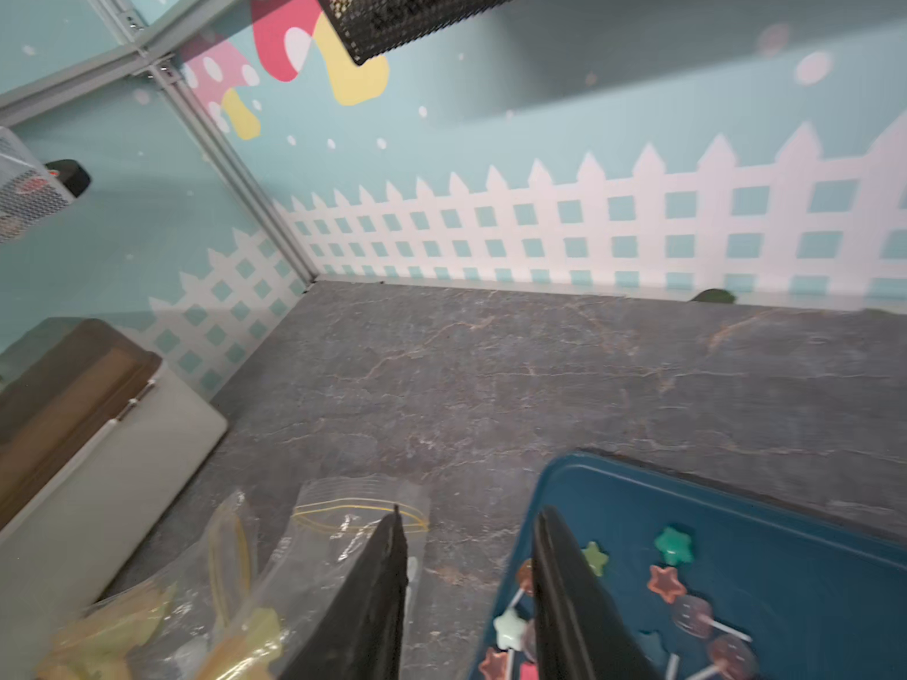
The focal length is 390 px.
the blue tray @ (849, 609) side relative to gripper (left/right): Right.
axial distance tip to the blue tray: 81 millimetres.
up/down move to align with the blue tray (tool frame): Down by 170 millimetres.
